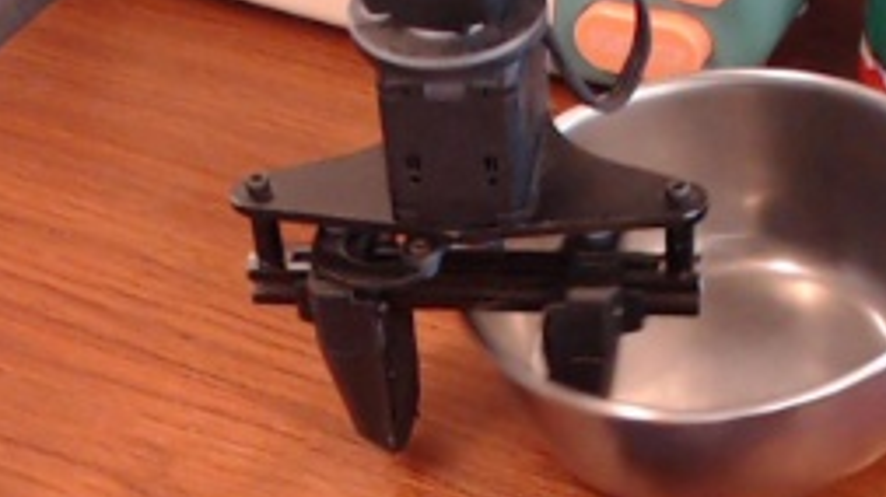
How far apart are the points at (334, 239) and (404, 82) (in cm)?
5.0
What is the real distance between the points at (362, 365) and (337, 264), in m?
0.02
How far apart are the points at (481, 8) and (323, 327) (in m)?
0.09
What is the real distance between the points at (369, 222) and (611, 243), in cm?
5.2
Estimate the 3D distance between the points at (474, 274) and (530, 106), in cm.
4.0
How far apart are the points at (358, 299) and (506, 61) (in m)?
0.07
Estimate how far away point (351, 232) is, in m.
0.47
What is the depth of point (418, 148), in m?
0.44
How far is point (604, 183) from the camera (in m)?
0.46
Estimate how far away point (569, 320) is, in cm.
45.8
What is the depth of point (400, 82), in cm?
42.7
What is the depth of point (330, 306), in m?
0.47
